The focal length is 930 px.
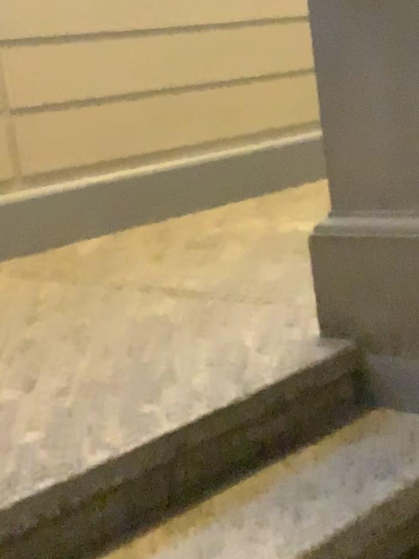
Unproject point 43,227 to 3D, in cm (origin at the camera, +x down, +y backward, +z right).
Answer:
(-23, -423, -75)

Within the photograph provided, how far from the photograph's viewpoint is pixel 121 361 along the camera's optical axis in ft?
7.47

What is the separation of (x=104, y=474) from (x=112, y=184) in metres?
2.94

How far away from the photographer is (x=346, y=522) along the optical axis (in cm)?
164

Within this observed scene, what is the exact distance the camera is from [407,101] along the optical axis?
1936 millimetres

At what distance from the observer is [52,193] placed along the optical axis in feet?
14.1

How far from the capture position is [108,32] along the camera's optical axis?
453 cm

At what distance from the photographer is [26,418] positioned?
1952 mm

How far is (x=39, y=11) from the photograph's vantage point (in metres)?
4.25

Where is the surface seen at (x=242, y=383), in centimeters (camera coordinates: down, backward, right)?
(22, -198, 7)

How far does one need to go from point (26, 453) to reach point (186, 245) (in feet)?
6.82

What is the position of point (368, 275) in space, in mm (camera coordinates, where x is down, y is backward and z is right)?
(-9, -2075, 355)

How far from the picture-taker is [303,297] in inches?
105

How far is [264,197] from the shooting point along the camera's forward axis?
4.84 metres
